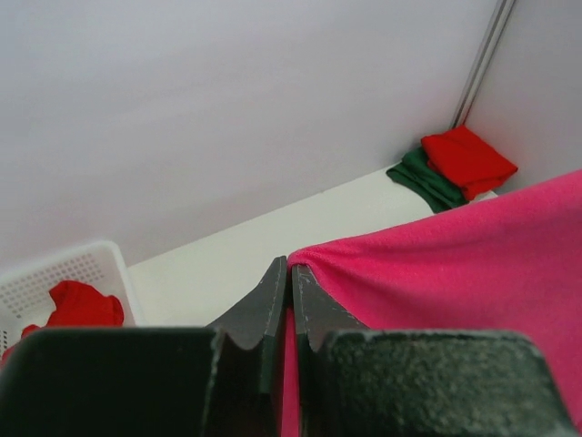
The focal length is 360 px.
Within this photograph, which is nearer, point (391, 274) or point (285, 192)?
point (391, 274)

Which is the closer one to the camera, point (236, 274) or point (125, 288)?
point (125, 288)

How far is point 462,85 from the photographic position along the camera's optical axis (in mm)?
899

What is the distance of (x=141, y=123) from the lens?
0.550 metres

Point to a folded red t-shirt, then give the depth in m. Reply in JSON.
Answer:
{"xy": [468, 161], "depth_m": 0.909}

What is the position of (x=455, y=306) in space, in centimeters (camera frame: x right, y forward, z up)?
(7.2, 15.7, -3.6)

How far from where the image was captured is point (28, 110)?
461 millimetres

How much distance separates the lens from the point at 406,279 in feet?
0.491

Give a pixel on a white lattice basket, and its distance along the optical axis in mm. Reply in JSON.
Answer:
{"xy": [68, 274], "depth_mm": 660}

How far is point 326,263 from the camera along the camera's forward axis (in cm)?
14.0

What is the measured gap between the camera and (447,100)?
2.998ft

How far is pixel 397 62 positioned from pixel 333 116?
172mm

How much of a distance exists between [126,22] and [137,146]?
0.184 meters

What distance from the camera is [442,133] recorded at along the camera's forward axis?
3.302ft

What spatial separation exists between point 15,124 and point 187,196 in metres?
0.294

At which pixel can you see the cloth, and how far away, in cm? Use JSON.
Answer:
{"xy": [473, 273], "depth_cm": 15.7}

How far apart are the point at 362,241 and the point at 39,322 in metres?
0.738

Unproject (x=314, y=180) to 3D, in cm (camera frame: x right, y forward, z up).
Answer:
(5.0, 86.1, 10.5)

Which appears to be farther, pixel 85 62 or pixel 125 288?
pixel 125 288

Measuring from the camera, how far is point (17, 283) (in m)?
0.619
